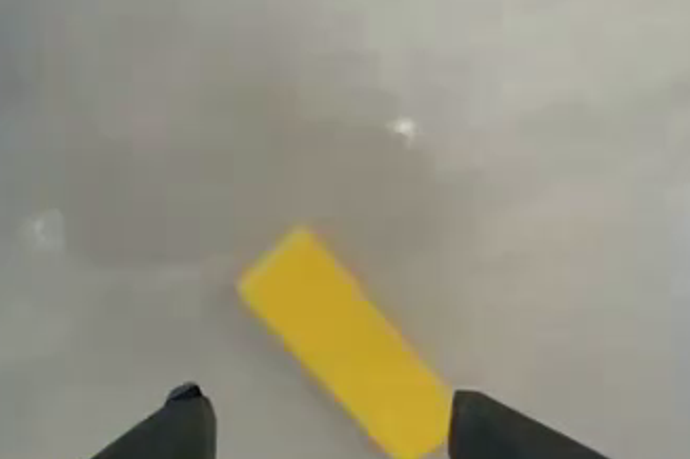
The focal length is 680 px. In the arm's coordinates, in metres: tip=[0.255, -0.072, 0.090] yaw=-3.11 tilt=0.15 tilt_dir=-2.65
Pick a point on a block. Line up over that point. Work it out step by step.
Block: pixel (301, 293)
Going straight down, the gripper lands at: (275, 293)
Error right in the picture: about 0.007 m
Error up in the picture: about 0.000 m
Picture right, in the arm's axes = (cos(yaw), sin(yaw)) = (cos(-3.11), sin(-3.11)) = (-1.000, -0.032)
Picture up, in the arm's axes = (-sin(yaw), cos(yaw)) = (0.032, -1.000)
Move = error right * picture right + error up * picture up = 0.007 * (-1.000, -0.032) + 0.000 * (0.032, -1.000) = (-0.007, 0.000) m
Goal = tip + move = (0.255, -0.072) + (-0.007, 0.000) = (0.248, -0.072) m
Length of the move = sqrt((-0.007)^2 + 0.000^2) = 0.007 m
Lined up already (within 0.02 m)? 0.007 < 0.02, so yes
